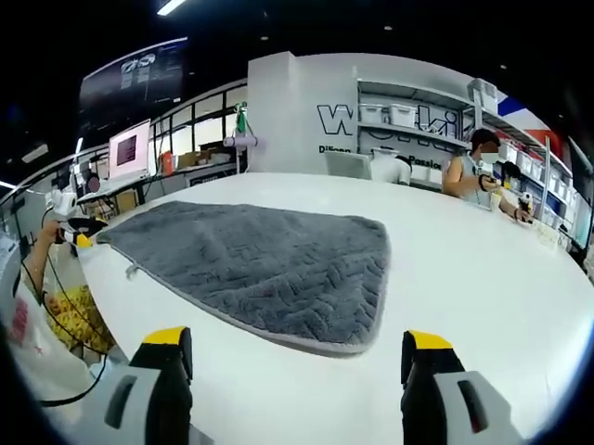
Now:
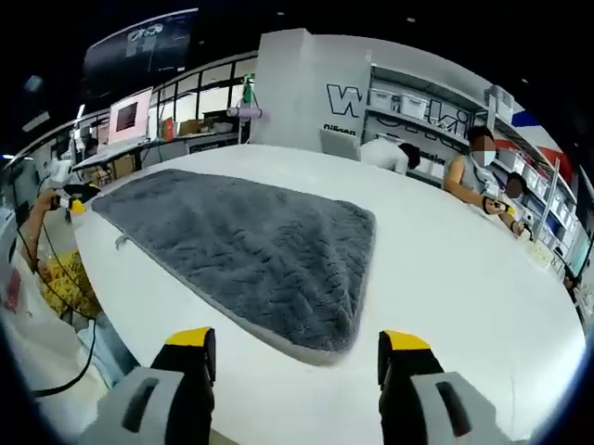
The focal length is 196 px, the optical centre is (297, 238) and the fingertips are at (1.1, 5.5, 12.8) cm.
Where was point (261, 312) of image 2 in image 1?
[282, 322]
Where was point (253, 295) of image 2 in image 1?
[273, 308]
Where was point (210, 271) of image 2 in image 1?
[226, 292]
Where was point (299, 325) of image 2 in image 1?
[322, 327]
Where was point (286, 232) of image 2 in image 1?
[301, 249]
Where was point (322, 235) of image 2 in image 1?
[337, 249]
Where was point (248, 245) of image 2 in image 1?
[263, 265]
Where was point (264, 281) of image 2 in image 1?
[283, 295]
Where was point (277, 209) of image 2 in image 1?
[289, 229]
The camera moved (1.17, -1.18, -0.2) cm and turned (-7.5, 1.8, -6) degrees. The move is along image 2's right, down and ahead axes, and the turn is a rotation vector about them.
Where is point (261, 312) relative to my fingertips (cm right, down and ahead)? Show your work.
Same point in image 1: (282, 322)
Lens distortion: too large to triangulate
Estimated depth ≈ 17.1 cm
Right of the camera ≈ -3.4 cm
Down from the camera ≈ 6.9 cm
Offset = (right, down, depth) - fingertips = (-3.4, 6.9, 17.1) - (1.1, 5.5, 12.8) = (-4.5, 1.4, 4.3) cm
Between the fingers? no
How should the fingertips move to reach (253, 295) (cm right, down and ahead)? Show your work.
Same point in image 1: (273, 308)
Lens distortion: too large to triangulate
Estimated depth ≈ 18.5 cm
Right of the camera ≈ -4.4 cm
Down from the camera ≈ 5.6 cm
Offset = (right, down, depth) - fingertips = (-4.4, 5.6, 18.5) - (1.1, 5.5, 12.8) = (-5.5, 0.1, 5.7) cm
Between the fingers? no
